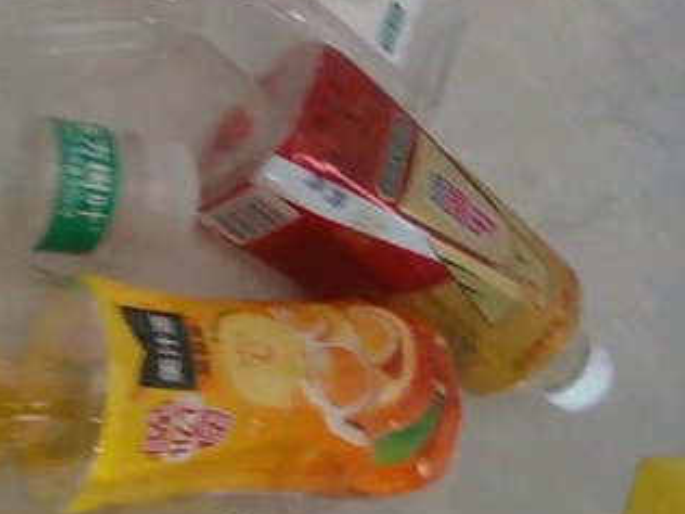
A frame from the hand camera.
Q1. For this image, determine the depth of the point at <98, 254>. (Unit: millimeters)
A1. 249 millimeters

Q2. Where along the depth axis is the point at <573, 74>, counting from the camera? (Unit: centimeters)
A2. 52.5 centimeters

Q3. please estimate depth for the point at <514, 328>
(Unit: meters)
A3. 0.317 meters

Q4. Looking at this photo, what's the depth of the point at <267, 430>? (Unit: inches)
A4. 9.2 inches

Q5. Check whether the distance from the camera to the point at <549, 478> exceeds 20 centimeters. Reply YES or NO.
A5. YES

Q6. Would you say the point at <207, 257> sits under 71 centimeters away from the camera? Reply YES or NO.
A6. YES

